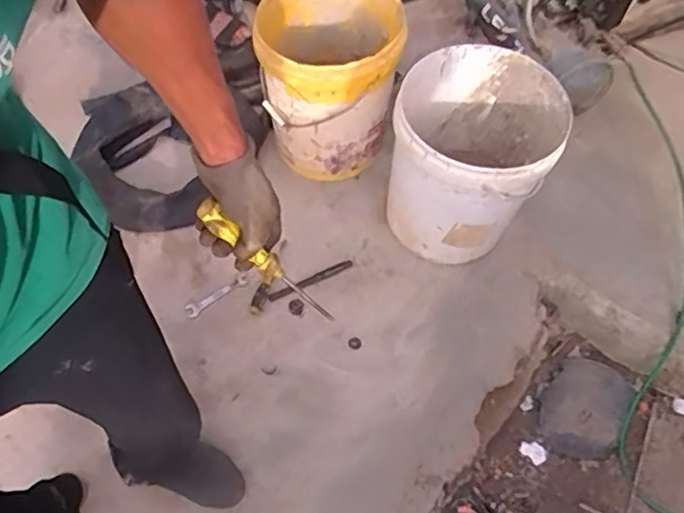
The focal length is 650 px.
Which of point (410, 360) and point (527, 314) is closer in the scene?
point (410, 360)

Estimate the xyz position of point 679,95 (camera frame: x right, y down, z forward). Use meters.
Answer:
(0.795, -0.380, 1.627)

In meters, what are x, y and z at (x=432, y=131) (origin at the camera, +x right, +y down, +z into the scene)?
(0.201, -0.279, 1.491)

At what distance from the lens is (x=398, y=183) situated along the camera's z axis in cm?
135.0

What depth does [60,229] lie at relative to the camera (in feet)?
1.752

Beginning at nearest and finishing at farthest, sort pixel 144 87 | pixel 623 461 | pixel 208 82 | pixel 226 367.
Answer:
1. pixel 208 82
2. pixel 226 367
3. pixel 623 461
4. pixel 144 87

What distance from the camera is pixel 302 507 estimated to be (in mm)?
1174

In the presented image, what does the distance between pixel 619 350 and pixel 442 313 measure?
1.458 feet

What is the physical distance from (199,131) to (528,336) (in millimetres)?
1050

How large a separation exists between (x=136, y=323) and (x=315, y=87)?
0.722m

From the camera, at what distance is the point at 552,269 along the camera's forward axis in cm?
151.9

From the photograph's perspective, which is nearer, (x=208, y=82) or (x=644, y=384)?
(x=208, y=82)

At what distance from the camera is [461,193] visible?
1.203 metres

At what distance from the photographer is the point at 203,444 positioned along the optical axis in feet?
3.929

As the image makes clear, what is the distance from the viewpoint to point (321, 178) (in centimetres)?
152.5

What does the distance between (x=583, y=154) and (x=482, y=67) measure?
1.277 ft

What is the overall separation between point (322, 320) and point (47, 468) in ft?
1.974

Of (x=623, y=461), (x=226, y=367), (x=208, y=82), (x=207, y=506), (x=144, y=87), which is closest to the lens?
(x=208, y=82)

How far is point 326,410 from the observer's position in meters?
1.269

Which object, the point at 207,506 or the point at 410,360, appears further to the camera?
the point at 410,360

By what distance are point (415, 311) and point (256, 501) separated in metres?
0.494

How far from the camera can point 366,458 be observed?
1.223 m

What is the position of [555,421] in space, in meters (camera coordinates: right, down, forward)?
(0.469, 0.365, 1.473)
